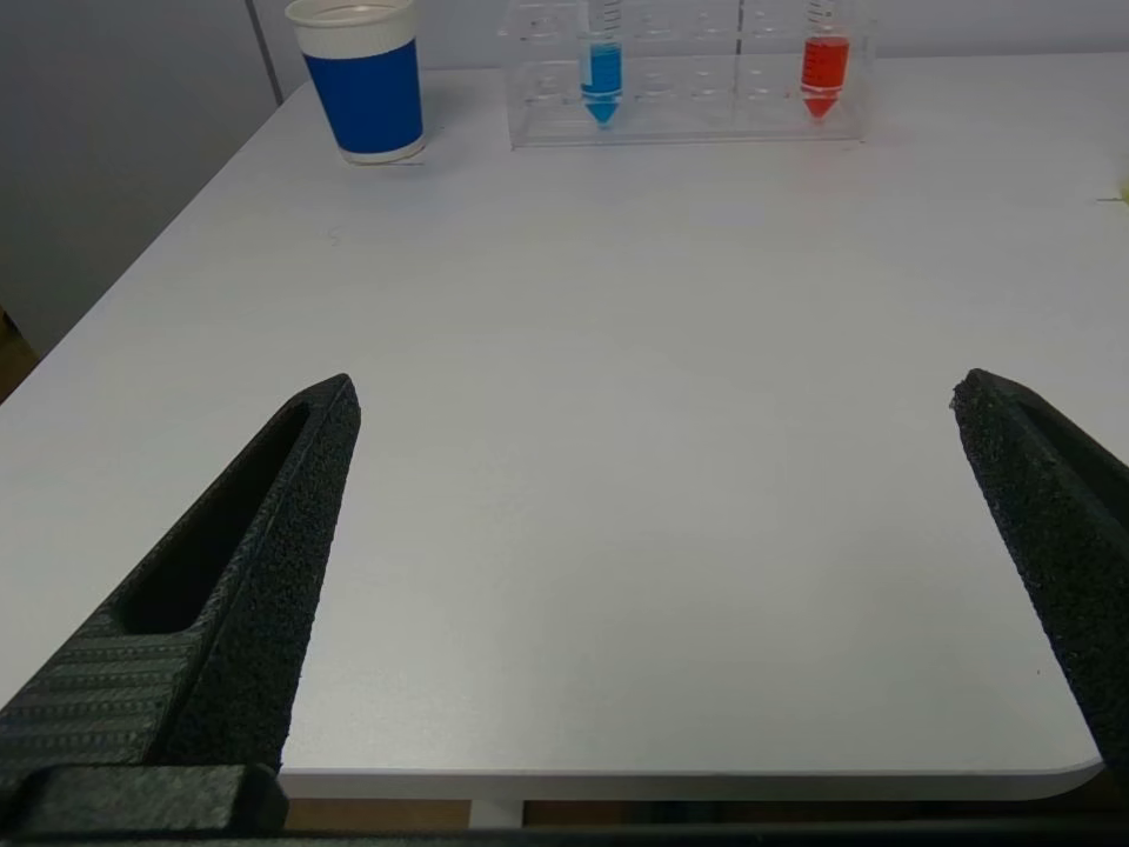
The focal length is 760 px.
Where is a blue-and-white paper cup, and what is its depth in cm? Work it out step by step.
Position in the image: (386, 127)
Opposite edges: (315, 83), (417, 76)
Size in pixels = √((417 − 315)² + (83 − 76)²) = 102 px
Real size ≈ 6.3 cm
Depth = focal length × real size / size in pixels = 760 × 6.3 / 102 = 46.9 cm
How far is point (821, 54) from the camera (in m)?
0.47
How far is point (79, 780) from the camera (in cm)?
5.9
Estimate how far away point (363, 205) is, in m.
0.46
